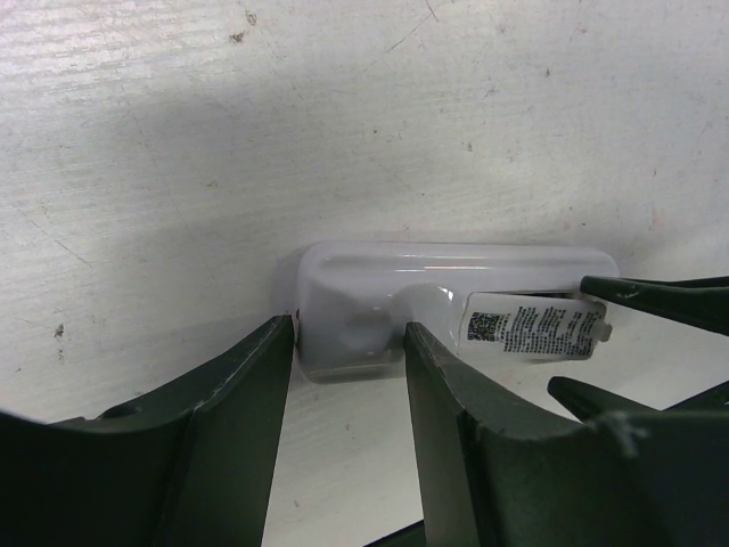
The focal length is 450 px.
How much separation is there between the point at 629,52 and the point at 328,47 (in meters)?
0.12

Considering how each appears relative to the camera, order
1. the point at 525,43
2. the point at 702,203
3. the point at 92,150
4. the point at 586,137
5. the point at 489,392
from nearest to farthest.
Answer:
the point at 489,392 < the point at 92,150 < the point at 525,43 < the point at 586,137 < the point at 702,203

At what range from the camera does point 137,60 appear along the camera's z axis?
0.11m

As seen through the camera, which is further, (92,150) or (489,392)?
(92,150)

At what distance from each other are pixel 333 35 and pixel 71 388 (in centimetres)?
13.1

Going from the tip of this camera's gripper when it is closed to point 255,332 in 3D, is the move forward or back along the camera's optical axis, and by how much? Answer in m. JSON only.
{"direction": "back", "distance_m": 0.020}

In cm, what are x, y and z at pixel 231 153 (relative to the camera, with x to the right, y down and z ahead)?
(-3.8, -3.6, 13.0)

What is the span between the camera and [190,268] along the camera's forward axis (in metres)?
0.14

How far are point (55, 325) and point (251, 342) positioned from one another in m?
0.06

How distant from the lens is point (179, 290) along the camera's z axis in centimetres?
13.7

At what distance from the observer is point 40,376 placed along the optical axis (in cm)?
13.1

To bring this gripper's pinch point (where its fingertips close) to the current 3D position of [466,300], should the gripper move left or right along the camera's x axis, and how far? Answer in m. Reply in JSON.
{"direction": "right", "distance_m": 0.041}

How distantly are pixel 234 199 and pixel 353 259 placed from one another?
4.0 cm

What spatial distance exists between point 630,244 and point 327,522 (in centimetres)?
18.6

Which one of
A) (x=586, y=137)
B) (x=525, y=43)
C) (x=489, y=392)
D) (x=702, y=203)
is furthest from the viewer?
(x=702, y=203)

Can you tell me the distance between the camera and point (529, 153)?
0.552 feet

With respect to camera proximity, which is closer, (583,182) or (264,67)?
(264,67)

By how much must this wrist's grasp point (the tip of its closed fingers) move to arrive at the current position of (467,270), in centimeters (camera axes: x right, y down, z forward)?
(4.1, -2.0, 0.3)

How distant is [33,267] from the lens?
0.12 metres

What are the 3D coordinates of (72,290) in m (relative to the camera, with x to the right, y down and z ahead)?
(-0.082, 0.003, 0.126)

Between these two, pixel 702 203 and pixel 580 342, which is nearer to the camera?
pixel 580 342

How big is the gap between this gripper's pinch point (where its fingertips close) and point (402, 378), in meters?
0.05

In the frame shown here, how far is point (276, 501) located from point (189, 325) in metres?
0.09

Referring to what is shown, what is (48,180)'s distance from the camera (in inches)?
4.55

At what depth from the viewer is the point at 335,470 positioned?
0.18 meters

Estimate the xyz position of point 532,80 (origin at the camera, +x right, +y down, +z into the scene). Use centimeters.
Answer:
(6.1, -7.1, 15.9)

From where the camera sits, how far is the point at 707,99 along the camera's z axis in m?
0.19
